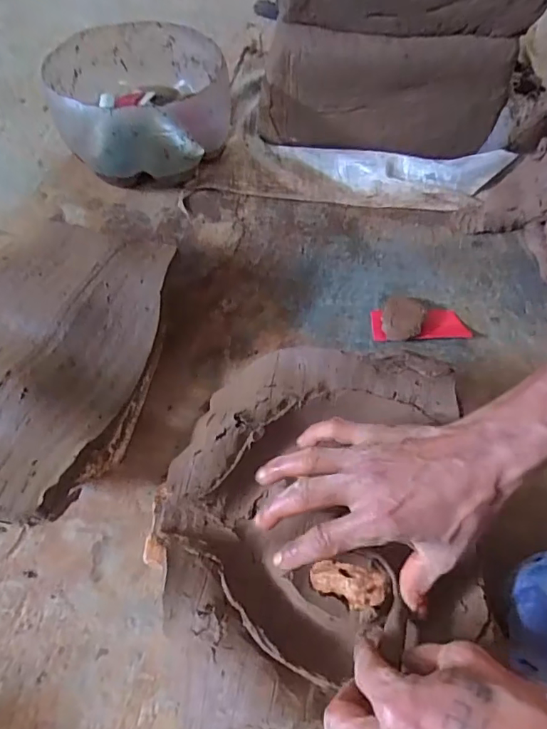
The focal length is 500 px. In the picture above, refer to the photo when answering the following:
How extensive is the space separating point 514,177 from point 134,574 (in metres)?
0.66

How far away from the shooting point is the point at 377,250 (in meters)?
0.65

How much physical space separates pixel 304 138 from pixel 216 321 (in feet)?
1.15

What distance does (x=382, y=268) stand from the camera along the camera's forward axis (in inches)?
25.35

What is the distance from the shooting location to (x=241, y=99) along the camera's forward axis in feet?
2.73

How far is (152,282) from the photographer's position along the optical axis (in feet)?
1.73

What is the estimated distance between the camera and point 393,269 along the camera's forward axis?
642 mm

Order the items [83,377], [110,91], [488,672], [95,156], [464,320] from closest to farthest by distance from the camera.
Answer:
[488,672], [83,377], [464,320], [95,156], [110,91]

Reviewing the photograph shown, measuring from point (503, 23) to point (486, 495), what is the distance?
0.56 metres

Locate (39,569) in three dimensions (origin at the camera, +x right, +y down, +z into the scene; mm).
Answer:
(-207, 182, 442)

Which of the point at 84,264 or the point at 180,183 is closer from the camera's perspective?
the point at 84,264

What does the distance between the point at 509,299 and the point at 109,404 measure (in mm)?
486

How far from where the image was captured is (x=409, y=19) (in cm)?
58.7

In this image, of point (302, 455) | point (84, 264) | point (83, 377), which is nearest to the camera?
point (302, 455)

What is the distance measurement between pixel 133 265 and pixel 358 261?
0.28 meters

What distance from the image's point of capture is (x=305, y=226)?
0.68 metres

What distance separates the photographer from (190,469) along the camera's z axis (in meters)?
0.43

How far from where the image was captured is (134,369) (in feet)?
1.62

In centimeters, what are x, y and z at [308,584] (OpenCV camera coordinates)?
(2.7, 17.0, 38.7)

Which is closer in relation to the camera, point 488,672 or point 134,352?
point 488,672

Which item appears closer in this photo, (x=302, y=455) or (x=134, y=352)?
(x=302, y=455)

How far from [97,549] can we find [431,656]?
0.972 feet

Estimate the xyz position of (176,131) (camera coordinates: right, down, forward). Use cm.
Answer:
(-12.3, -29.5, 63.2)
